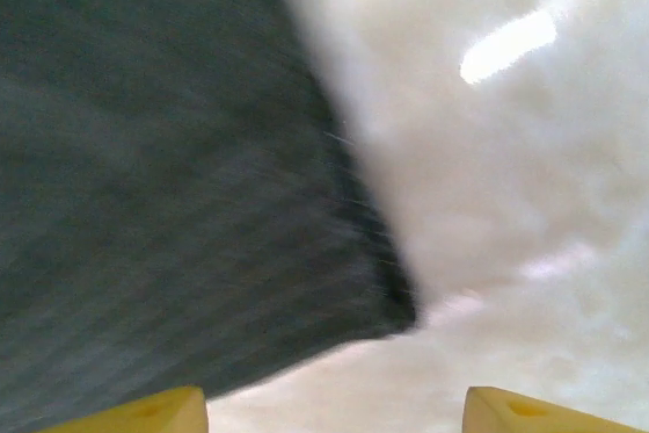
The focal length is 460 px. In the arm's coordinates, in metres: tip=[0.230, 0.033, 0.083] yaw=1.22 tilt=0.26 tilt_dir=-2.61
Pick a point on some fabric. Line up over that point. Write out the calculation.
Fabric: at (174, 226)
Going straight down, the gripper lands at: (375, 278)
Offset right in the picture ~ -0.074 m
Offset up in the picture ~ 0.017 m
Picture right, in the arm's axes = (cos(yaw), sin(yaw)) = (cos(1.22), sin(1.22)) = (0.344, 0.939)
Picture up, in the arm's axes = (-sin(yaw), cos(yaw)) = (-0.939, 0.344)
Move = offset right * picture right + offset up * picture up = -0.074 * (0.344, 0.939) + 0.017 * (-0.939, 0.344) = (-0.041, -0.064) m
Target = tip + move = (0.230, 0.033) + (-0.041, -0.064) = (0.189, -0.031) m
Length of the move = sqrt((-0.041)**2 + (-0.064)**2) = 0.076 m
Already lined up (within 0.02 m)? 0.076 >= 0.02, so no
